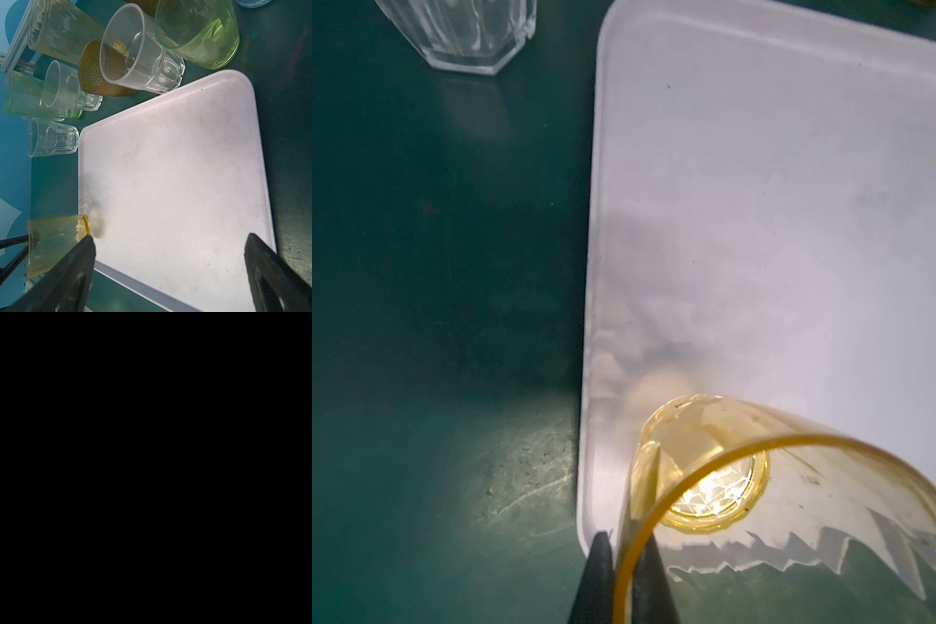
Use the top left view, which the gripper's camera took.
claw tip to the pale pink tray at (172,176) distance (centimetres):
15.6
